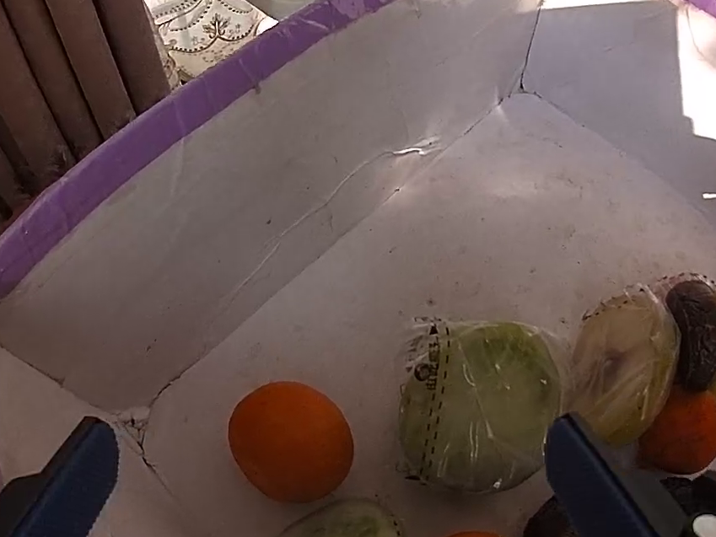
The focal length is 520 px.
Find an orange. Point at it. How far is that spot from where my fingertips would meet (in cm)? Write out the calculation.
Where the fingertips would meet: pixel (334, 411), depth ≈ 13.1 cm
Orange: pixel (292, 443), depth ≈ 16.4 cm
Ahead = object depth − fingertip depth = 16.4 − 13.1 = 3.3 cm
Right of the fingertips ≈ -1.4 cm
Down from the fingertips ≈ 2.0 cm
Total distance = √(ahead² + right² + down²) = √(3.3² + (-1.4)² + 2.0²) = 4.1 cm
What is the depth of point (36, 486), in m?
0.075
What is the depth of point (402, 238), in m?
0.245
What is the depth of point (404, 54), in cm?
19.9
